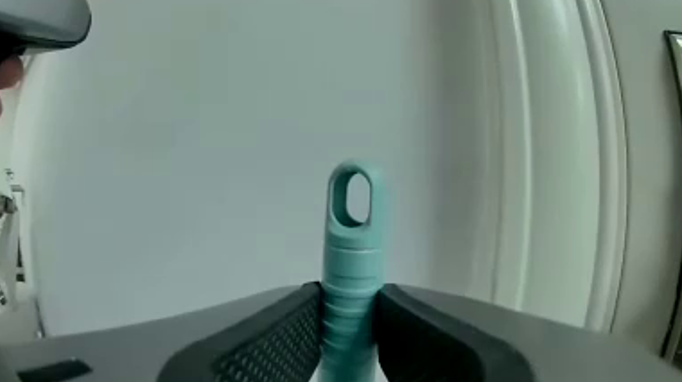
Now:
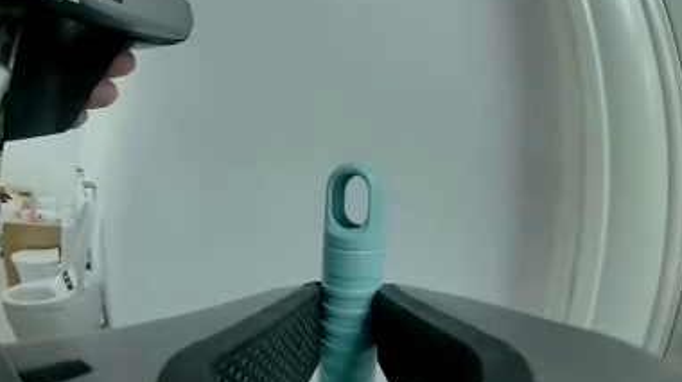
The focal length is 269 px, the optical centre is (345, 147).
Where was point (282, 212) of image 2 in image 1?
[198, 213]
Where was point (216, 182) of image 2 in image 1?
[135, 181]
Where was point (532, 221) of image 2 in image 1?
[450, 218]
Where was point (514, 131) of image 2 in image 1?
[430, 122]
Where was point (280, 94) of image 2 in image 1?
[197, 85]
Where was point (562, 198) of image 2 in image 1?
[482, 193]
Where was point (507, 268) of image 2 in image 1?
[425, 268]
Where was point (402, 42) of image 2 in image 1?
[319, 29]
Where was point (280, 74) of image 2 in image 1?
[198, 64]
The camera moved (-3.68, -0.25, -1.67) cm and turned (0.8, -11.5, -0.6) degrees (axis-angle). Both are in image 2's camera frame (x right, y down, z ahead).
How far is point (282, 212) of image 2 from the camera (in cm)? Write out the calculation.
Match in image 1: (198, 213)
Lens distortion: too large to triangulate
Depth by eye ≈ 37.0 cm
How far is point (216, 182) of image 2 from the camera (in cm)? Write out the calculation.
Match in image 1: (135, 181)
Lens distortion: too large to triangulate
Depth by eye ≈ 49.1 cm
